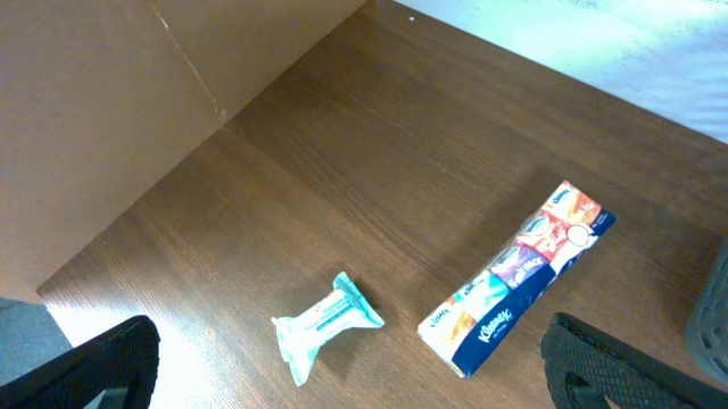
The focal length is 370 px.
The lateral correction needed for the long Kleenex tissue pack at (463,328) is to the right.
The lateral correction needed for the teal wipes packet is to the left.
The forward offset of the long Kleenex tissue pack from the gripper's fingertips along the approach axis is 9.1 in.
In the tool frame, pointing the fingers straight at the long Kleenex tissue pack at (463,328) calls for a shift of 4.3 in right and 8.9 in down.
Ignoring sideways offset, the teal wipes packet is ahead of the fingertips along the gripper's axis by 10.5 in.
